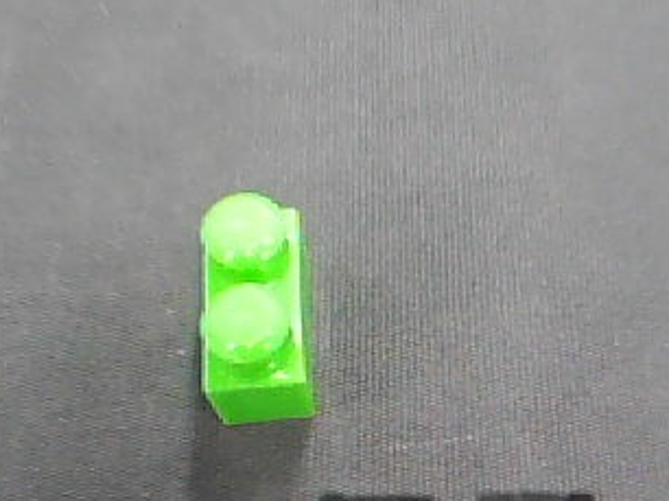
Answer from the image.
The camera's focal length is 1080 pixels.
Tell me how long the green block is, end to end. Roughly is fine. 7 cm or so.
